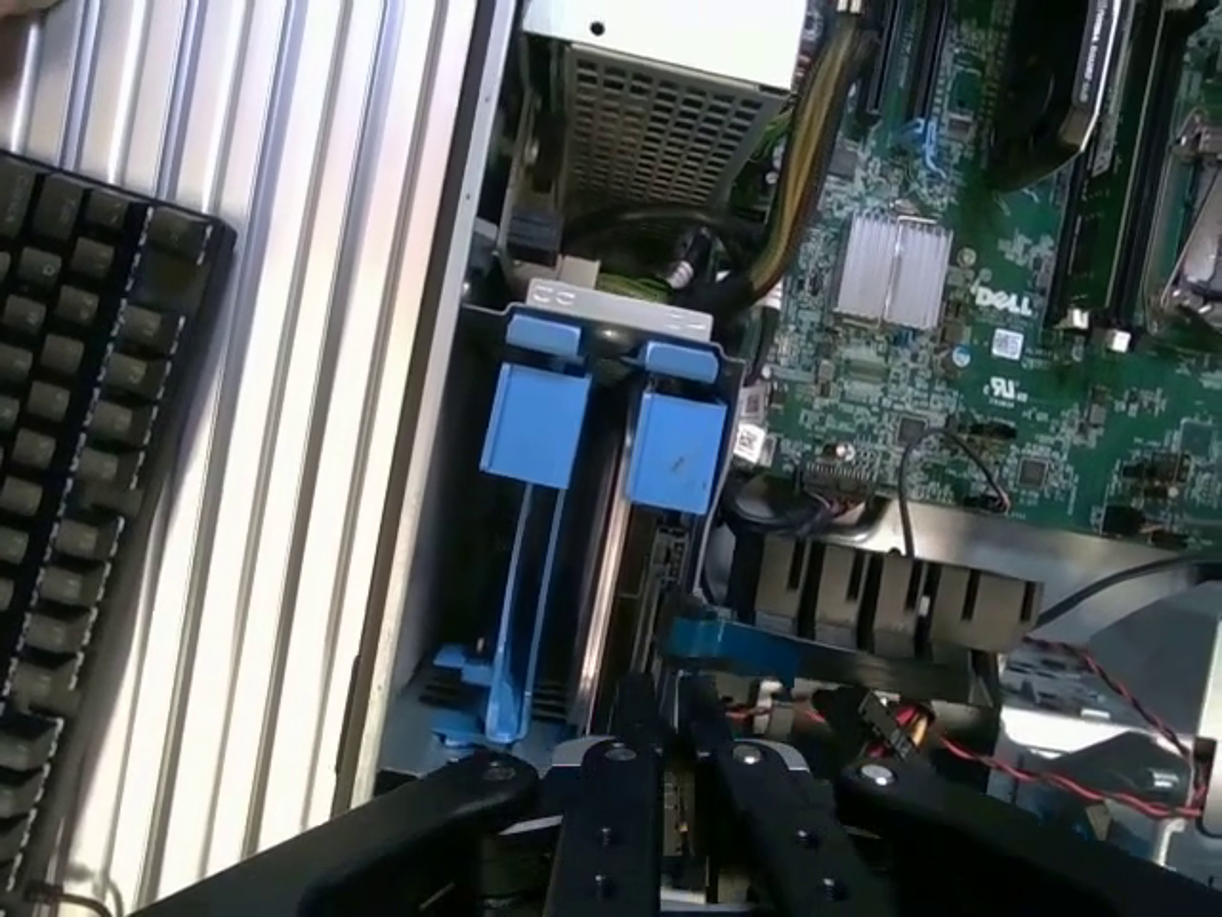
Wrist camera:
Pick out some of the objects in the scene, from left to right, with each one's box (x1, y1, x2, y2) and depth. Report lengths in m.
black keyboard: [0, 153, 235, 896]; 0.286 m
green computer motherboard: [768, 0, 1222, 548]; 0.331 m
silver heat sink: [834, 214, 953, 331]; 0.313 m

